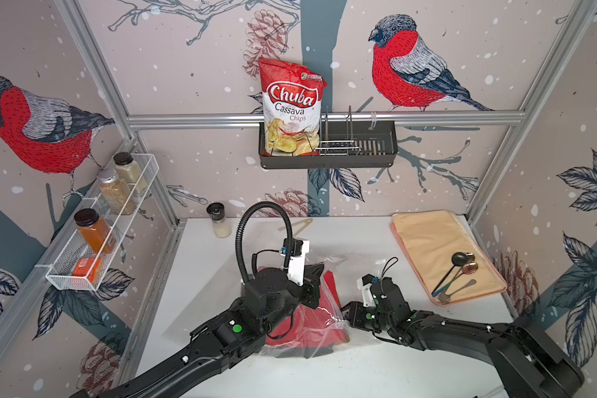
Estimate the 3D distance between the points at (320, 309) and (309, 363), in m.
0.201
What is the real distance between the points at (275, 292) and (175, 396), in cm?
21.3
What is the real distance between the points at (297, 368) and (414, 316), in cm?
36.1
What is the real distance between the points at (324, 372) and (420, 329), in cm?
33.9
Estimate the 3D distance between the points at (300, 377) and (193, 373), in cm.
44.1
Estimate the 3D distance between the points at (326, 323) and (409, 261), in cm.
47.7
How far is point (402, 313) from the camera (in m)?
0.720
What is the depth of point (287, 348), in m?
0.808
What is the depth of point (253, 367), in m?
0.868
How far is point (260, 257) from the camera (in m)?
0.618
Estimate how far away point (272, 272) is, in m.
0.545
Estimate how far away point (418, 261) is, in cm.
109.3
